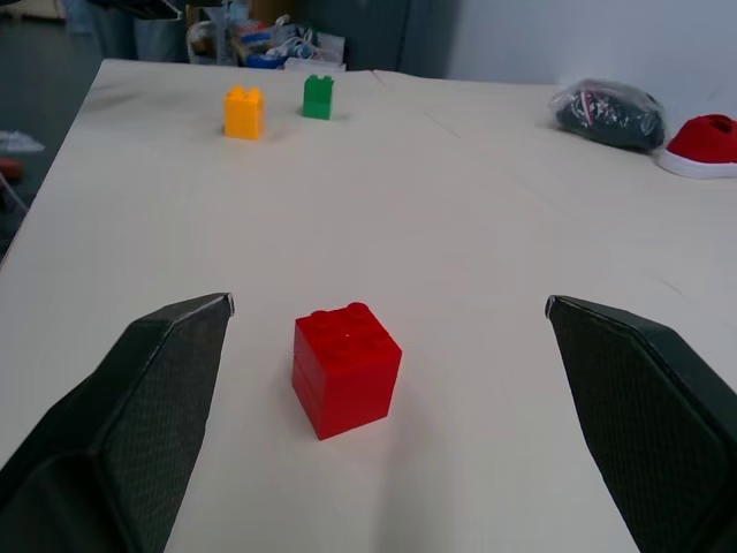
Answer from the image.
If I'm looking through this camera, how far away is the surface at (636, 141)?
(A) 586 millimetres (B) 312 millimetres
A

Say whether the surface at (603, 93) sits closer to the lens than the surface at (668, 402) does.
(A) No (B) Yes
A

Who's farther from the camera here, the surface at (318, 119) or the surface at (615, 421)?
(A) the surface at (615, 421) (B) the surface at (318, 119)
B

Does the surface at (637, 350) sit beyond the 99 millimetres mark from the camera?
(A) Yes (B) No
B

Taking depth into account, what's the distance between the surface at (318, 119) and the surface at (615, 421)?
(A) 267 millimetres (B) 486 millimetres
B

